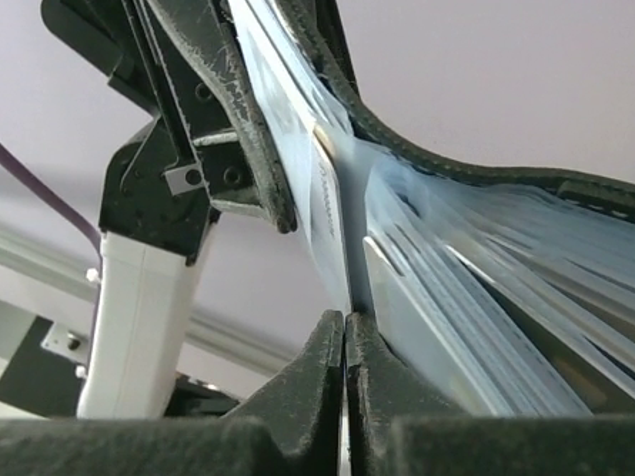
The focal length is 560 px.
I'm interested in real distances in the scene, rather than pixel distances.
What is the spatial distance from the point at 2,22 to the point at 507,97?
1.710ft

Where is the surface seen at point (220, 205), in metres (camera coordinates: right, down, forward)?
(-0.033, -0.011, 0.198)

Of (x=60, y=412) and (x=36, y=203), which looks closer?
(x=36, y=203)

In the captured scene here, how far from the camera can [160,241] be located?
319 mm

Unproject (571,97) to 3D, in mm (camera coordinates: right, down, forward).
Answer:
(260, -144, 564)

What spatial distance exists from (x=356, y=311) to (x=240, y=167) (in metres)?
0.09

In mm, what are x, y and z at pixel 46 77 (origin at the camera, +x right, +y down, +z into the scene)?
(-289, -171, 617)

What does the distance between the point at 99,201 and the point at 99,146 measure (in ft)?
0.24

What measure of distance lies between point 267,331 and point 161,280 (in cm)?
44.8

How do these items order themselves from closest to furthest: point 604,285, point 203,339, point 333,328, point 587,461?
point 587,461 < point 604,285 < point 333,328 < point 203,339

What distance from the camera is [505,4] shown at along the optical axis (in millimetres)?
529

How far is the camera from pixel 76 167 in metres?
0.67

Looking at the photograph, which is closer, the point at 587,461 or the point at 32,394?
the point at 587,461

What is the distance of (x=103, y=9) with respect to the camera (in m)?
0.26

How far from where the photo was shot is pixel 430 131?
601mm

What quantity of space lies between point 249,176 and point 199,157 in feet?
0.06

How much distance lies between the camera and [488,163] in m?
0.61

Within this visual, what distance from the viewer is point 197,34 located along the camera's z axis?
0.17 metres

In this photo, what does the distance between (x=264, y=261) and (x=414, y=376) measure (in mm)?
617

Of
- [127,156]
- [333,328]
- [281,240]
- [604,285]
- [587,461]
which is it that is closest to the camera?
[587,461]

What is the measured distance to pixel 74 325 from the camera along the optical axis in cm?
108.2

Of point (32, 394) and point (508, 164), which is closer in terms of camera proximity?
point (508, 164)

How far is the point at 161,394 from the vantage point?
0.40m
